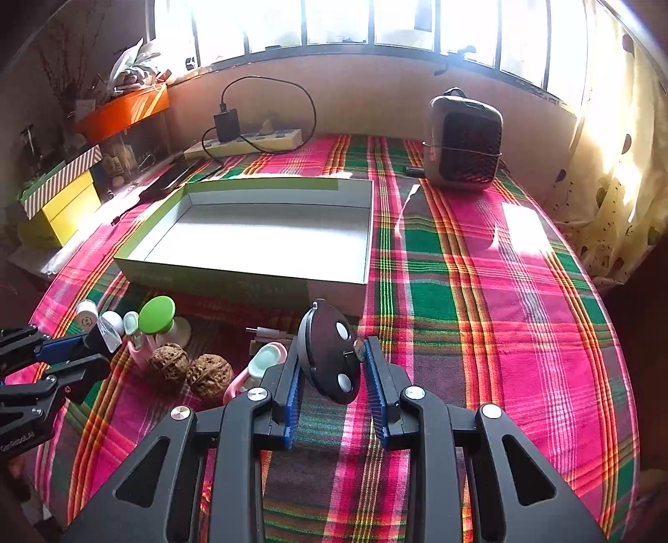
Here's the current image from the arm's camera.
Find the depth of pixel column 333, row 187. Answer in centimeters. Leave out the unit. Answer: 26.4
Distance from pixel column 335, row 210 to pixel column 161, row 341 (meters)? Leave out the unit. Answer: 0.213
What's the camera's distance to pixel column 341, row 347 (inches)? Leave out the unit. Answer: 4.3
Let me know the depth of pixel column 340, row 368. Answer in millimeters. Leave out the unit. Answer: 102
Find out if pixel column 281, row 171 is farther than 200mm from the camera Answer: yes
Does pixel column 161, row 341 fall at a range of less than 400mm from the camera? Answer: yes
